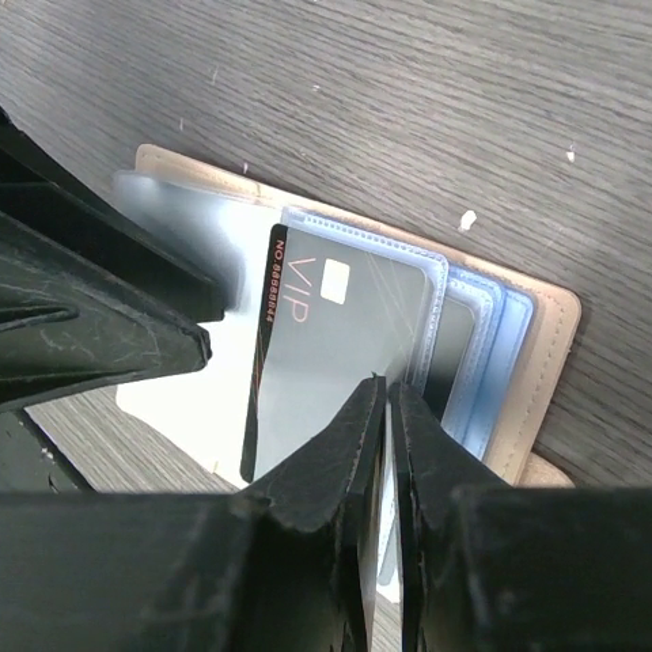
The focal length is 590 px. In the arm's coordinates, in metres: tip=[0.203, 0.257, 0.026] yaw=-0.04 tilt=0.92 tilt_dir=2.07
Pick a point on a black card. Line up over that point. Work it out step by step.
Black card: pixel (347, 299)
Where the gripper would land: (417, 383)
Error right in the image ≈ -0.015 m
Error up in the image ≈ 0.023 m
Image right, in the arm's axes = (cos(yaw), sin(yaw)) = (cos(-0.04), sin(-0.04)) = (0.999, -0.040)
Image up, in the arm's axes = (-sin(yaw), cos(yaw)) = (0.040, 0.999)
Move = error right × image right + error up × image up = -0.015 × (0.999, -0.040) + 0.023 × (0.040, 0.999) = (-0.014, 0.024) m
Goal = tip + move = (0.203, 0.257) + (-0.014, 0.024) = (0.189, 0.281) m
Length of the move = √((-0.014)² + 0.024²) = 0.028 m
Lined up before moving (within 0.02 m)? 0.028 ≥ 0.02, so no
